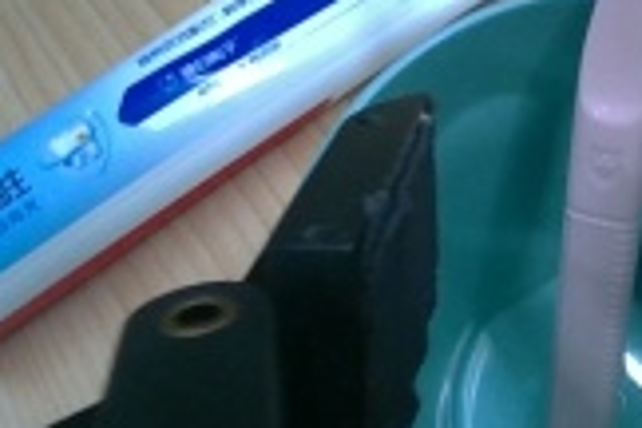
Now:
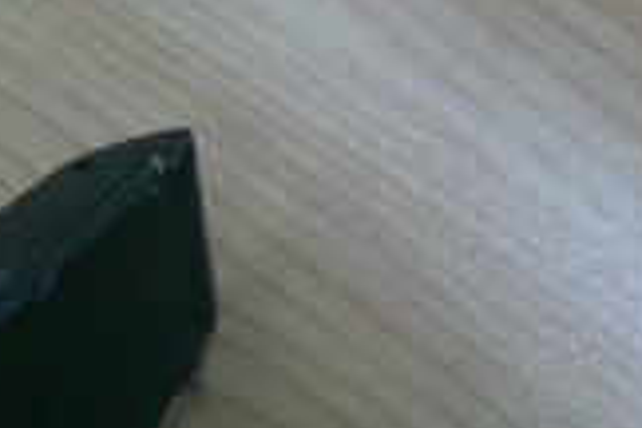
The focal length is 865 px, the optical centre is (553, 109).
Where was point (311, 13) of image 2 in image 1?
out of view
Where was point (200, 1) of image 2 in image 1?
out of view
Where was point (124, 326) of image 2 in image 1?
on the gripper
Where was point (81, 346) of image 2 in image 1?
on the gripper
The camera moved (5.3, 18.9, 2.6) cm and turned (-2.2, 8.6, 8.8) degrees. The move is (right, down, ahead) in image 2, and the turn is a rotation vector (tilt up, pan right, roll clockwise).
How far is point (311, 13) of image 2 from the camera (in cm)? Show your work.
Same point in image 1: out of view, so can't triangulate
Estimated depth: about 11.5 cm
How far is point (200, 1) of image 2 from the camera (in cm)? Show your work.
Same point in image 1: out of view, so can't triangulate
Estimated depth: about 11.6 cm
